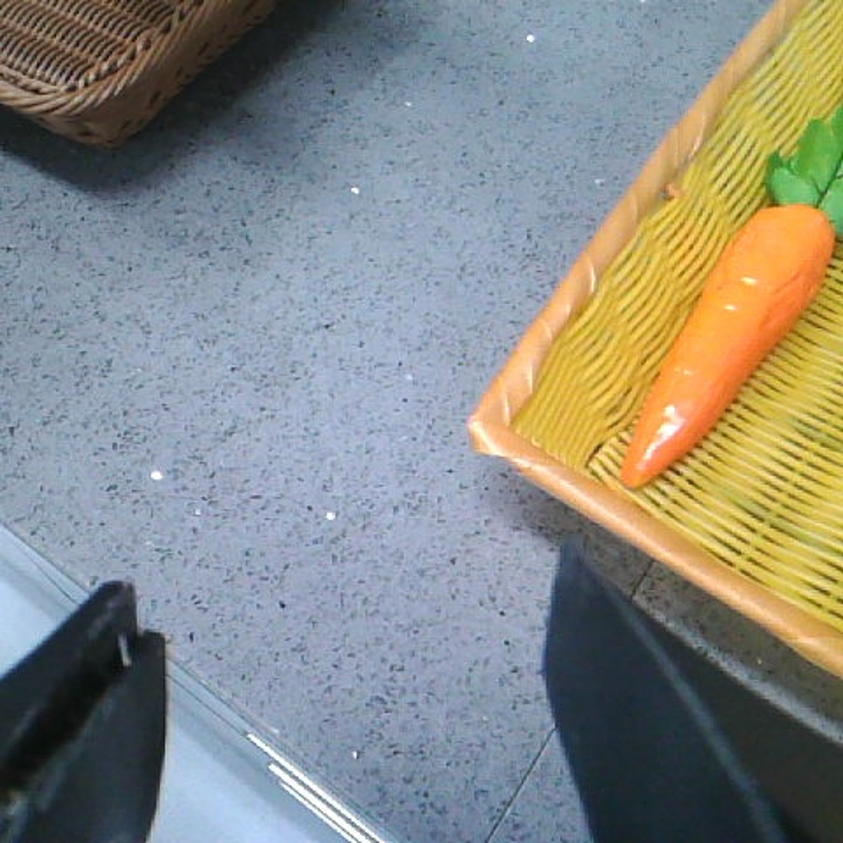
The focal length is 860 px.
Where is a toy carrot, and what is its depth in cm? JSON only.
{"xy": [768, 273], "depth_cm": 33.7}
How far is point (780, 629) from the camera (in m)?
0.243
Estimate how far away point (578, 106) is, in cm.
45.0
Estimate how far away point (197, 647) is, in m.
0.314
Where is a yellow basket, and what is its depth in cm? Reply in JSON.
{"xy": [777, 517], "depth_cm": 32.2}
